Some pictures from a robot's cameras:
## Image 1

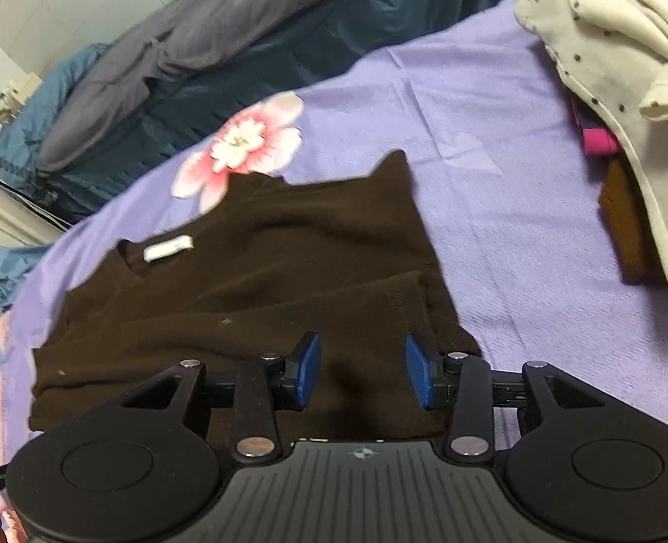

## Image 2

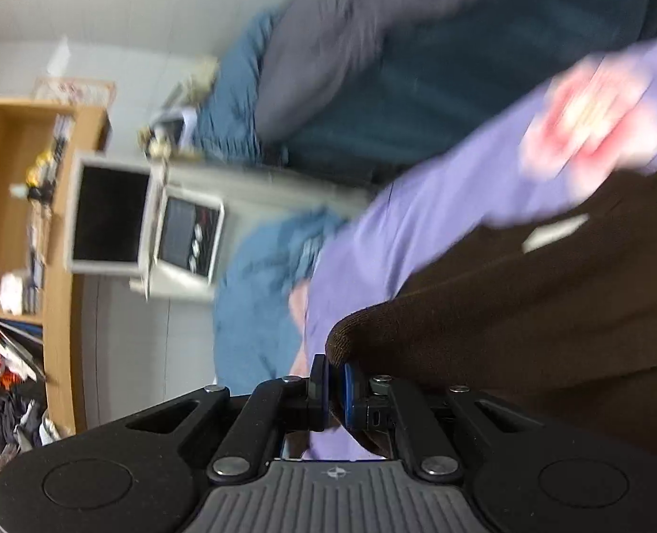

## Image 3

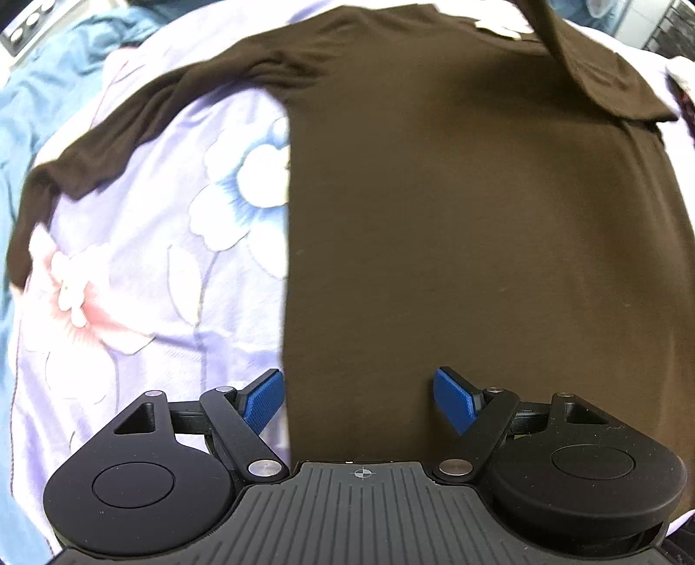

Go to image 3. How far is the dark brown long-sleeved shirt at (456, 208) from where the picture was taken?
20.0 cm.

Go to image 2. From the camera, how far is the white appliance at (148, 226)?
97.2 cm.

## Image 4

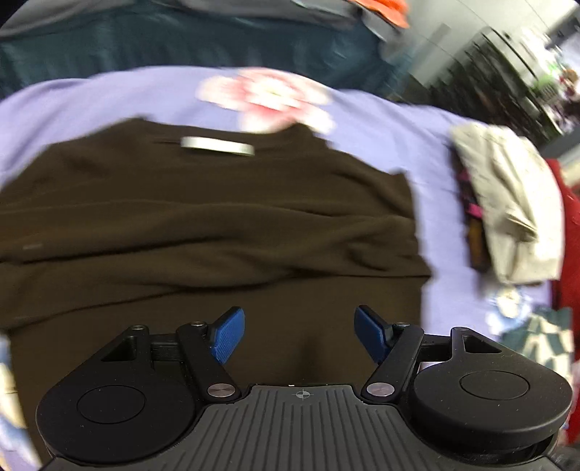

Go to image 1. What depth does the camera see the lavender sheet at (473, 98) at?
23.2 cm.

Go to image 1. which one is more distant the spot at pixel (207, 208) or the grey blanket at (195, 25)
The grey blanket at (195, 25).

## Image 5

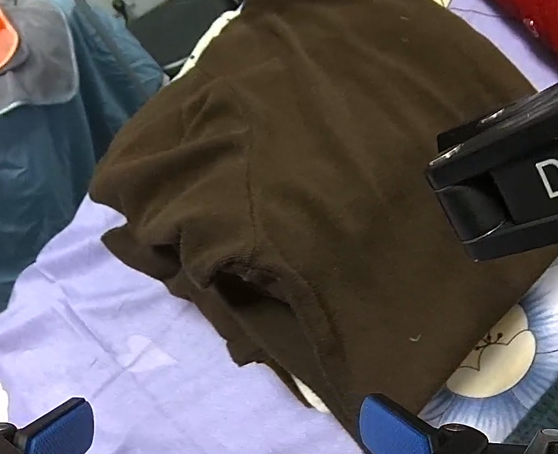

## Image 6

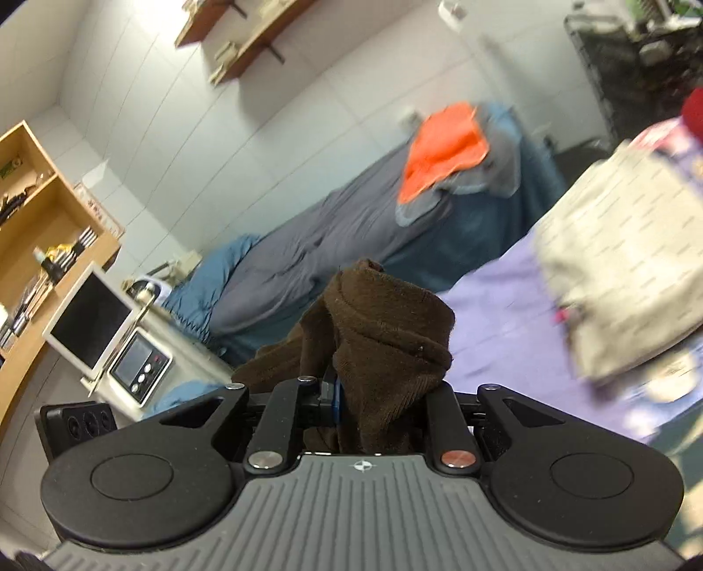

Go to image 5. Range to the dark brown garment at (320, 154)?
20.6 cm.

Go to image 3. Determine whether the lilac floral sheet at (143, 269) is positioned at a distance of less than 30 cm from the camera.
Yes.

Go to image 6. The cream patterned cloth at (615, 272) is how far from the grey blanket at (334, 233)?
94.4 cm.

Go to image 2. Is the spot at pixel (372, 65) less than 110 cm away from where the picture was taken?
Yes.

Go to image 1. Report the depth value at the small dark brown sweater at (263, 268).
23.5 cm.

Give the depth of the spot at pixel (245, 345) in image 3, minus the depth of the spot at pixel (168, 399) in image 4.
13.0 cm.

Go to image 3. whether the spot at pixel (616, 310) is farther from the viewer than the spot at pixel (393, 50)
No.

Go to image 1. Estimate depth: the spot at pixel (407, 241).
19.9 cm.

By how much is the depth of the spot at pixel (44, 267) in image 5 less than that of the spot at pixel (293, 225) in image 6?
127.6 cm.

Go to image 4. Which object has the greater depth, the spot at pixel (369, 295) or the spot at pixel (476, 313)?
The spot at pixel (476, 313).

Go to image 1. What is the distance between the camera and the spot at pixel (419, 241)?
19.6 cm.

